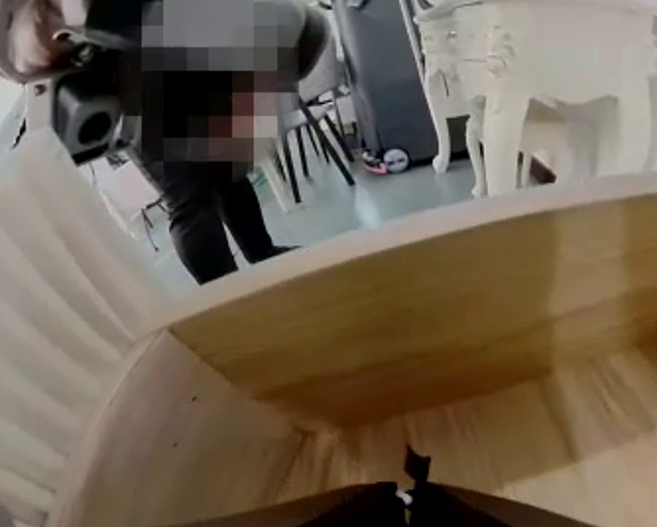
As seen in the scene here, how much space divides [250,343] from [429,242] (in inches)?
2.89

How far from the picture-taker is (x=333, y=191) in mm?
1819

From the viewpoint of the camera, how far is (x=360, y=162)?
204.0 cm

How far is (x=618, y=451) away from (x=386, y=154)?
1.79 m

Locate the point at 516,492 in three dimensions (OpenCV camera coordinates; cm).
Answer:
(7.7, 9.7, 8.4)

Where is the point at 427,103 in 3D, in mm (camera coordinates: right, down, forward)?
(467, -861, 1489)

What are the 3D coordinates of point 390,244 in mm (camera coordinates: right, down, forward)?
(17, -6, 85)

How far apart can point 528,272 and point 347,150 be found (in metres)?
2.17

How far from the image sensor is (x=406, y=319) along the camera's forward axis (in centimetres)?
10.1

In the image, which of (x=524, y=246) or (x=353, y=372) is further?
(x=353, y=372)

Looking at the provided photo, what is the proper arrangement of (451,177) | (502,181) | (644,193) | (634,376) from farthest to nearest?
(451,177), (502,181), (634,376), (644,193)

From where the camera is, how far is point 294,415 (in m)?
0.15

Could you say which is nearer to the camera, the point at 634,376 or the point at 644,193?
the point at 644,193

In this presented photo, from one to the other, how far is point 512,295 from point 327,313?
6.6 centimetres

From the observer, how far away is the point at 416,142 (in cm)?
163.7

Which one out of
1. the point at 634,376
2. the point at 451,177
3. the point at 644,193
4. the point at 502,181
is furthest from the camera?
the point at 451,177

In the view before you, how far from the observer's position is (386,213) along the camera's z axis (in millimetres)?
1414

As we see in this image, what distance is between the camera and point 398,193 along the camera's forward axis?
1531 millimetres

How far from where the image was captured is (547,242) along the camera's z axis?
0.08m

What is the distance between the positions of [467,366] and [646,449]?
0.10 meters

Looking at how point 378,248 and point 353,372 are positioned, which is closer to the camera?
point 378,248

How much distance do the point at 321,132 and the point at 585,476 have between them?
1907mm

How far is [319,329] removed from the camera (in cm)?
10.6
